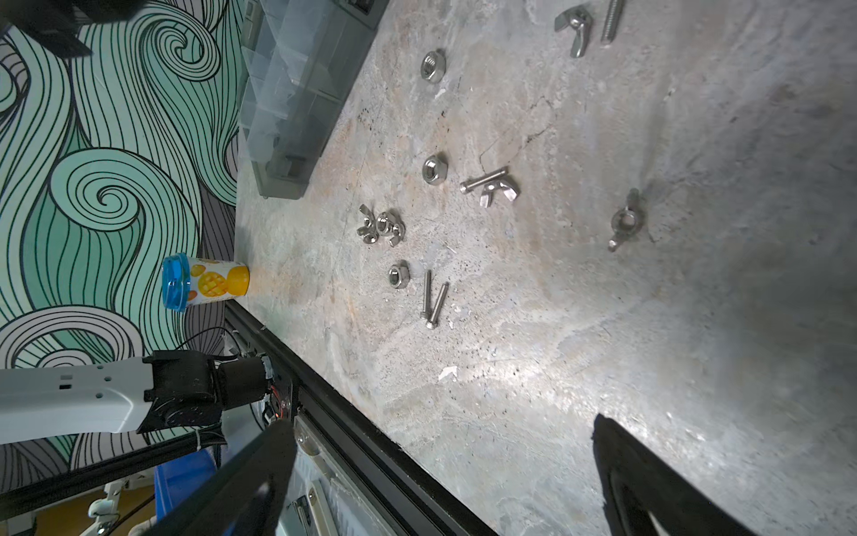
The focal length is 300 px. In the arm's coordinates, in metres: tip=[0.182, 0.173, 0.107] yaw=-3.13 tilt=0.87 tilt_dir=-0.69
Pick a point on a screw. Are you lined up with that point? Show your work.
Screw: pixel (438, 304)
Spot straight below the gripper: (560, 368)
Offset right in the picture ≈ -0.090 m
Offset up in the picture ≈ 0.029 m
Picture right, in the arm's axes = (cos(yaw), sin(yaw)) = (cos(-3.13), sin(-3.13)) = (-1.000, -0.012)
Picture up, in the arm's axes = (-sin(yaw), cos(yaw)) = (0.012, -1.000)
Move = offset right × picture right + offset up × picture up = -0.090 × (-1.000, -0.012) + 0.029 × (0.012, -1.000) = (0.090, -0.028) m
Target = tip + move = (0.182, 0.173) + (0.090, -0.028) = (0.272, 0.145) m
Distance to move = √(0.090² + (-0.028)²) = 0.094 m
Lined up (within 0.02 m)? 0.094 ≥ 0.02, so no
